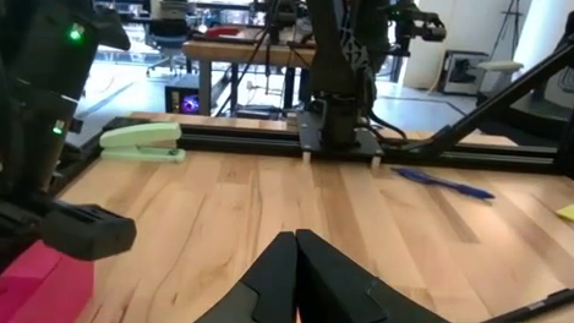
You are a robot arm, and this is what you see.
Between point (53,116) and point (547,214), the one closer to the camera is point (53,116).
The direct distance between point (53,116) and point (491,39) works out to 4.92 m.
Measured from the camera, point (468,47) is 4.45 m away.
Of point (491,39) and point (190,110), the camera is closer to point (190,110).
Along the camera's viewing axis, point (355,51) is 0.56 m out.
